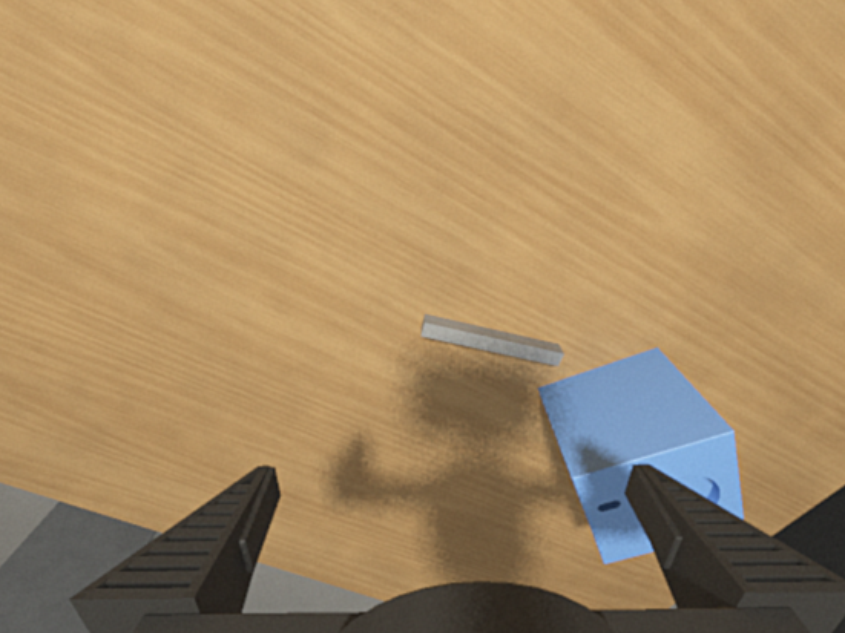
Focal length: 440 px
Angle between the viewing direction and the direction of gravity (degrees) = 26 deg
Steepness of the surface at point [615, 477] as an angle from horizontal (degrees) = 0 deg
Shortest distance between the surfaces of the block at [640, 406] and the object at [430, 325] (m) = 0.018 m
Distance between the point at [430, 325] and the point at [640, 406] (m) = 0.115 m
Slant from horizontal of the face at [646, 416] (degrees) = 90 deg
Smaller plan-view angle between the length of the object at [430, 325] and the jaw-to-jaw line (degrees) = 14 deg
